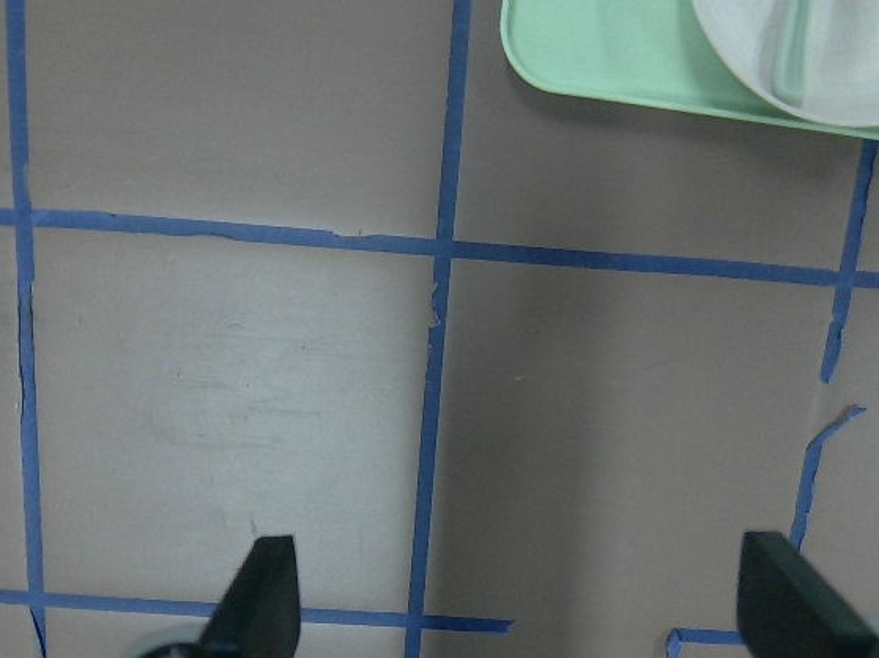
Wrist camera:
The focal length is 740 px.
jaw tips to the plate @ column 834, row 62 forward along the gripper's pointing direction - 28.7 cm.
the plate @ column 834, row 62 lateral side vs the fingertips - Right.
